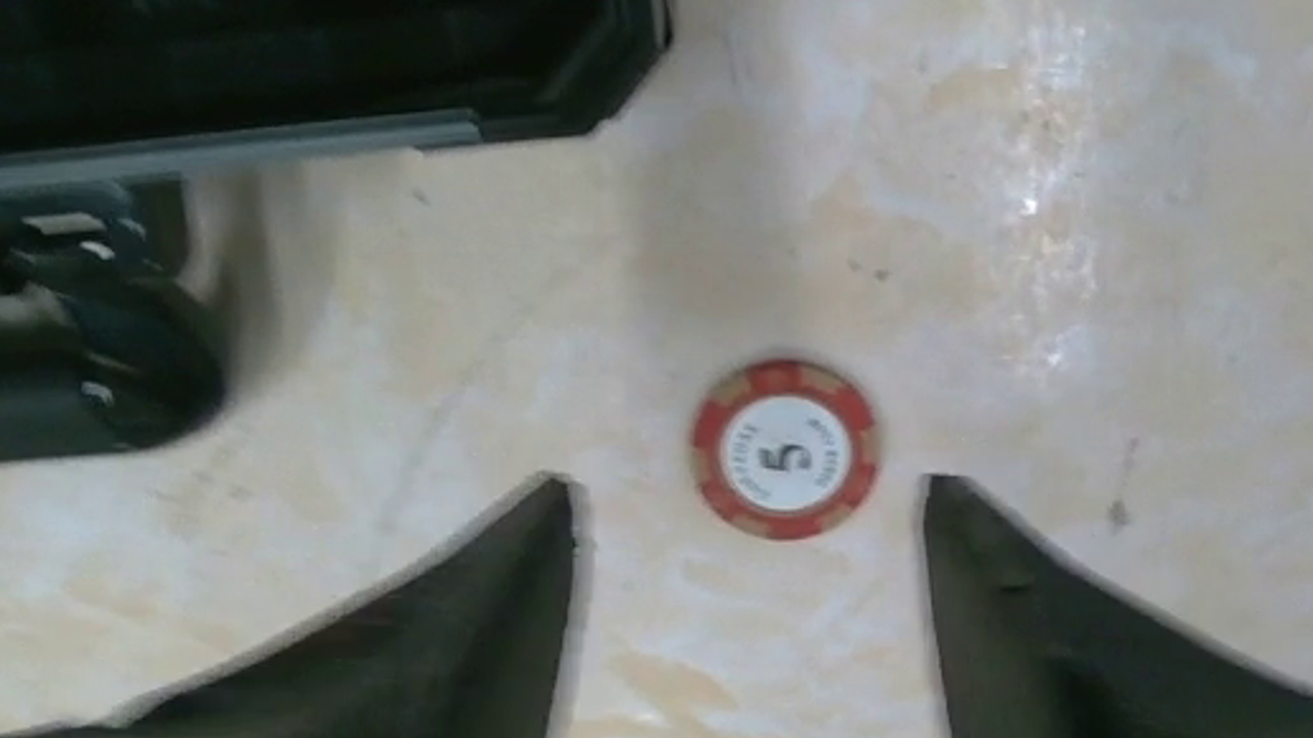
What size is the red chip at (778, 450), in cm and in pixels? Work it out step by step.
Actual size ≈ 3.9 cm
Opposite edges: (693, 450), (879, 450)
Size in the image = 879 − 693 = 186 px
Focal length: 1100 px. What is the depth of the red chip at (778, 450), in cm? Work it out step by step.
Distance = focal length × actual size / size in the image = 1100 × 3.9 / 186 = 23.1 cm
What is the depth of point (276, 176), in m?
0.213
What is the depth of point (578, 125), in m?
0.161
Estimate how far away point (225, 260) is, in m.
0.219
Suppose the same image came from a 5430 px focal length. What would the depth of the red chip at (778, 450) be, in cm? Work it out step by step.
Distance = focal length × actual size / size in the image = 5430 × 3.9 / 186 = 113.9 cm
